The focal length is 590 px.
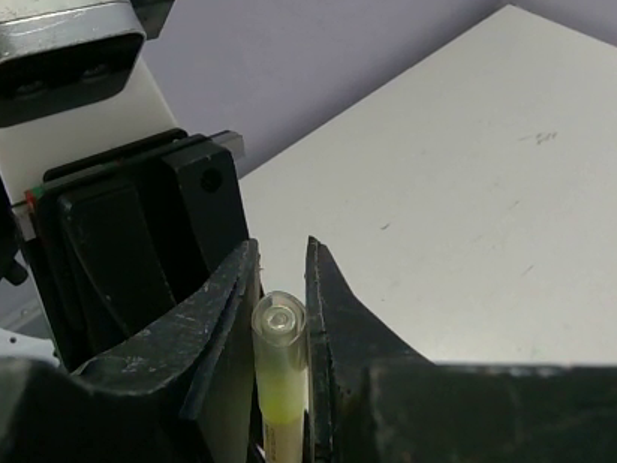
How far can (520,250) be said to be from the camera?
0.609m

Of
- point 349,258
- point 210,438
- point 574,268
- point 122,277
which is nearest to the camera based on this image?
point 210,438

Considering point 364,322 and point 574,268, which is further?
point 574,268

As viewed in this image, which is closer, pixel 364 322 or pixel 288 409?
pixel 364 322

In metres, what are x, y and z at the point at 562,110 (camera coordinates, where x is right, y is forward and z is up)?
(0.308, 0.707, 0.148)

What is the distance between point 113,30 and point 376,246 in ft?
1.792

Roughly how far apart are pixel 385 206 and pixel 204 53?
293 mm

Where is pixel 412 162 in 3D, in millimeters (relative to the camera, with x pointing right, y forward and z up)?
(131, 740, 87)

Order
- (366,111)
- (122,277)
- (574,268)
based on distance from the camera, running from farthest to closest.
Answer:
1. (366,111)
2. (574,268)
3. (122,277)

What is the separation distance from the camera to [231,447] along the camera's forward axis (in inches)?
3.76

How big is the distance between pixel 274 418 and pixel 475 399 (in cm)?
12.8

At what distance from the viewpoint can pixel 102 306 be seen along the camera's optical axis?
7.15 inches

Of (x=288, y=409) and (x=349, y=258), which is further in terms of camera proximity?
(x=349, y=258)

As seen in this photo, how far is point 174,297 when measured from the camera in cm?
20.1

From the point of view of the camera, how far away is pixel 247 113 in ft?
2.621

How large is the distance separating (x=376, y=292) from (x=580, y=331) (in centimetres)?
20.0

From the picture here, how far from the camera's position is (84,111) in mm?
182

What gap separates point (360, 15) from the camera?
796mm

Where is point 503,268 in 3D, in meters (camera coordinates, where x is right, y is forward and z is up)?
(0.198, 0.603, -0.037)

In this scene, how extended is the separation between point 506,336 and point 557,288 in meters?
0.070

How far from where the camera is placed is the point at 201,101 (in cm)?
75.5

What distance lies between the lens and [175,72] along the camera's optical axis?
716mm

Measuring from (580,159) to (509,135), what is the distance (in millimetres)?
90
